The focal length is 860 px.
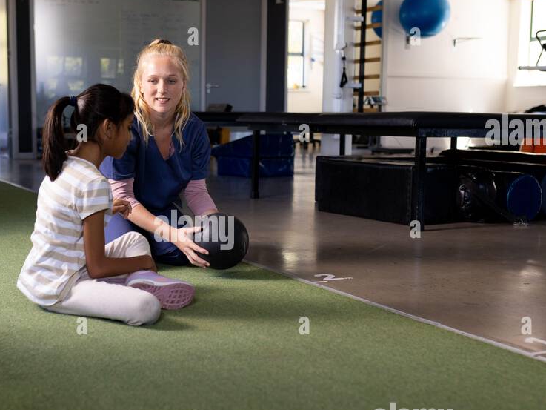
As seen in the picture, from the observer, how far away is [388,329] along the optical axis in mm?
2361

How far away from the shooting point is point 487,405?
1.76 m

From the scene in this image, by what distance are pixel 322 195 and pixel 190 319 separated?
2863mm

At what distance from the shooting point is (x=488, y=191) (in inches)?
184

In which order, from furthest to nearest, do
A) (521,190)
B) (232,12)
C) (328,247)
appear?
(232,12), (521,190), (328,247)

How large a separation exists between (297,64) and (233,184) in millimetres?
11117

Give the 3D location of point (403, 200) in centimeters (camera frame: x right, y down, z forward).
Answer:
(68, -2, 460)

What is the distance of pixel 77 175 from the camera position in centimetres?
229

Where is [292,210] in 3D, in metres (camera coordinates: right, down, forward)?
(0.11, 0.04, 5.19)

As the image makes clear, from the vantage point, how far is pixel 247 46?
12179 mm

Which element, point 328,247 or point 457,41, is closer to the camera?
point 328,247

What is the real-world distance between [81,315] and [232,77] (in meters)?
9.92

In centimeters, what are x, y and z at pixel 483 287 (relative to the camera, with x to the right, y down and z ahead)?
(71, 28, 298)

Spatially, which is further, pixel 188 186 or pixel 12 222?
pixel 12 222

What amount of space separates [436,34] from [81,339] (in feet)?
40.2

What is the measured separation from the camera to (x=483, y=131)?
464 centimetres

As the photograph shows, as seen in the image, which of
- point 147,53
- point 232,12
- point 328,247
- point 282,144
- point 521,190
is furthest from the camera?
point 232,12

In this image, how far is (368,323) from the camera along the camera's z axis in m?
2.43

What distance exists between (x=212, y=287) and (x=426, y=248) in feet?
4.12

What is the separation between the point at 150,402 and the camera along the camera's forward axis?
5.59 ft

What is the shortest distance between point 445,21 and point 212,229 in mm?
10947

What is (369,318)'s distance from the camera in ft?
8.16

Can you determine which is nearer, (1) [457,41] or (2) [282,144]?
(2) [282,144]
